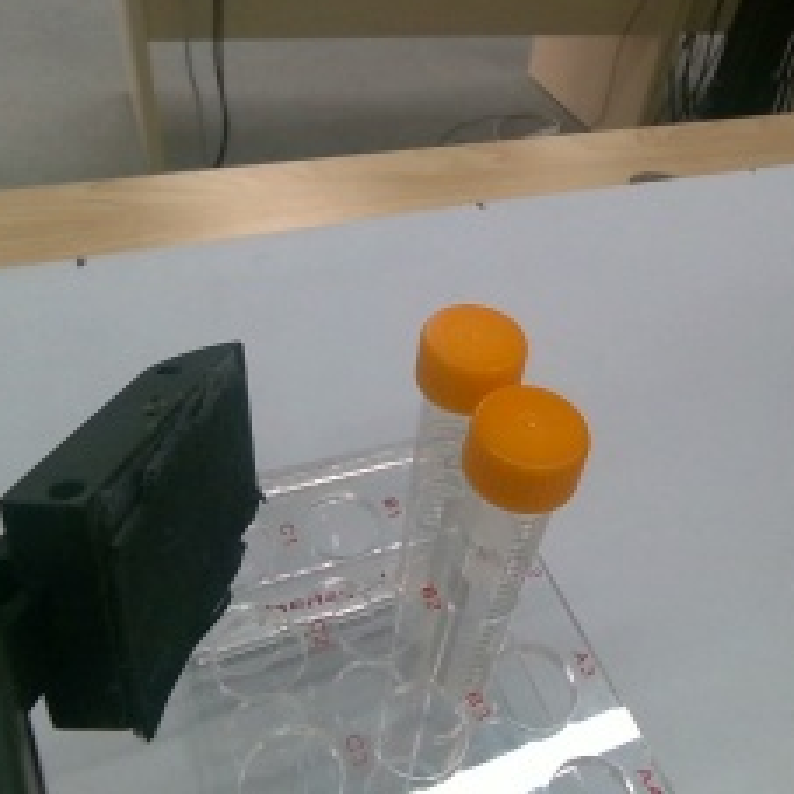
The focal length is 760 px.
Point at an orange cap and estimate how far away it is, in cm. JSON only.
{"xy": [526, 442], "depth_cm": 12.7}
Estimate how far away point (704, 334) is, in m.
0.358
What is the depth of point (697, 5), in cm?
166.5
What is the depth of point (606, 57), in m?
1.925
